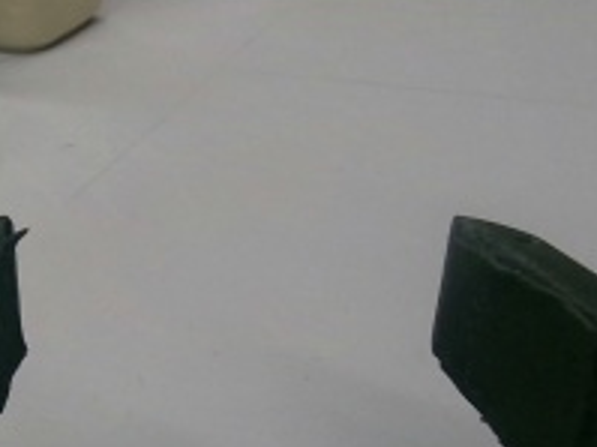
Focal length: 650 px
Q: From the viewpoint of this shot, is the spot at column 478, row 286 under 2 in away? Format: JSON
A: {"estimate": false}
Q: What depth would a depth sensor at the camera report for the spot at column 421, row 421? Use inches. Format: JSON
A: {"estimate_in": 6.4}
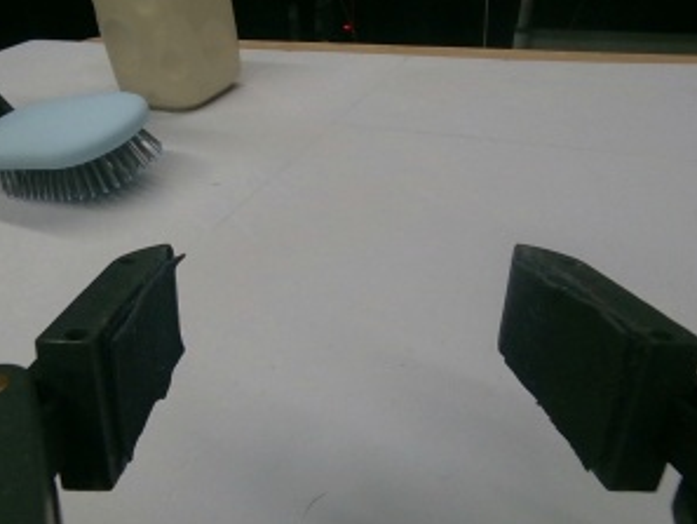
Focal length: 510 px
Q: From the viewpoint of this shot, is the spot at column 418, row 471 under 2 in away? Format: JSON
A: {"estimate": false}
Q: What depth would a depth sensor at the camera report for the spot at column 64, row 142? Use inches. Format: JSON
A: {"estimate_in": 9.4}
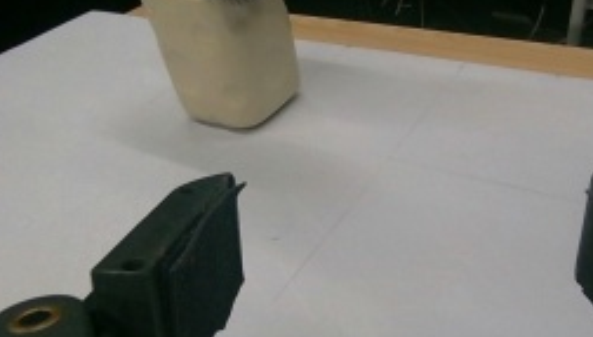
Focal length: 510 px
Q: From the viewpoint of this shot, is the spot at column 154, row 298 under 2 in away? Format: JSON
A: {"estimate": false}
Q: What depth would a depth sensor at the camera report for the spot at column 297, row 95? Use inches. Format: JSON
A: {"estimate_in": 17.4}
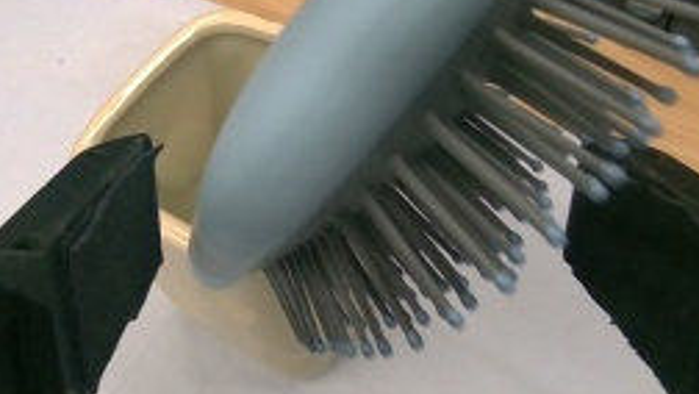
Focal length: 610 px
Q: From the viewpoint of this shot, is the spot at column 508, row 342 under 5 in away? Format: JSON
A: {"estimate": false}
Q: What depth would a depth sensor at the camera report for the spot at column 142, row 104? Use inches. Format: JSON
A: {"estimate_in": 7.6}
